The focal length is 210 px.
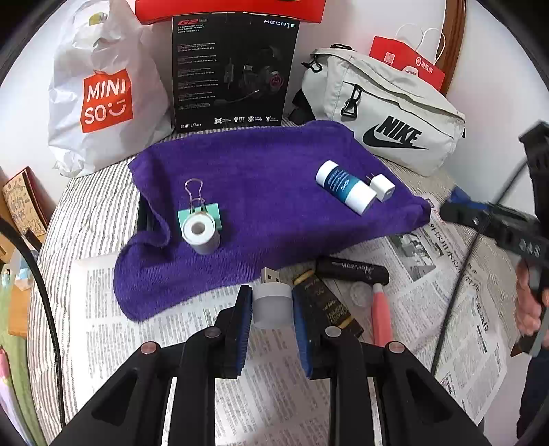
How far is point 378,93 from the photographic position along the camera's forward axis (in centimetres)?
28.1

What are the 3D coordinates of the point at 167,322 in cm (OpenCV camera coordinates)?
(-8.6, 7.0, 15.1)

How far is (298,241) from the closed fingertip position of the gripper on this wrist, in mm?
58

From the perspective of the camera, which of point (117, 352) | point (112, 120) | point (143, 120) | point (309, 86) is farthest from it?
point (309, 86)

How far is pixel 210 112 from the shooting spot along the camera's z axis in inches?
12.63

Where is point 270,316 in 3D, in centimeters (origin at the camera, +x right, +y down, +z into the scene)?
(0.0, 4.0, 10.3)

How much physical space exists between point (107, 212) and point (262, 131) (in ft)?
0.816

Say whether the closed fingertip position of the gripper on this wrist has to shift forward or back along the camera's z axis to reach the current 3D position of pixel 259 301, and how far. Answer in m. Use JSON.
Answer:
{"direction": "back", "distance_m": 0.025}

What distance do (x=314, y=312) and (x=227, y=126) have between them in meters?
0.377

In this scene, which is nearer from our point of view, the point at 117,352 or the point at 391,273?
the point at 117,352

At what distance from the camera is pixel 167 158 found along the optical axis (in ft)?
0.816

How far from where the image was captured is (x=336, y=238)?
0.620 feet

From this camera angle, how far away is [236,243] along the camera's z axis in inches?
7.88

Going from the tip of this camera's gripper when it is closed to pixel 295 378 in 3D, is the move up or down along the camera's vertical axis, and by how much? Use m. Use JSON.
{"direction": "down", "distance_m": 0.072}

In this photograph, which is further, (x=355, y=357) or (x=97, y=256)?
(x=97, y=256)

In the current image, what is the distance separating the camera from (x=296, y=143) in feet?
1.035

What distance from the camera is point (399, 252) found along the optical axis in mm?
225

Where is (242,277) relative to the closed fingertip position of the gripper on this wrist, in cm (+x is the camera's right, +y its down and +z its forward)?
(-2.4, -0.2, 4.4)

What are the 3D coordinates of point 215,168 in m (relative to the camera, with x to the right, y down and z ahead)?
(-0.075, -0.095, 0.268)

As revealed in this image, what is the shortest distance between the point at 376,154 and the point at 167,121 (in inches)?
15.88

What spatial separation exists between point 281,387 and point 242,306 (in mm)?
88

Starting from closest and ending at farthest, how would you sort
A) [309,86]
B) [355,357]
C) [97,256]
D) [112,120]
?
[355,357] → [97,256] → [112,120] → [309,86]

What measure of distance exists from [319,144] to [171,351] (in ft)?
1.144

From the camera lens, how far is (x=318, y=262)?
19.1 centimetres

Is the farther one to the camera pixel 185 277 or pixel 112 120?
pixel 112 120

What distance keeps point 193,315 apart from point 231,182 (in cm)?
16.4

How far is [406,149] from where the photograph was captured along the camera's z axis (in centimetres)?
32.7
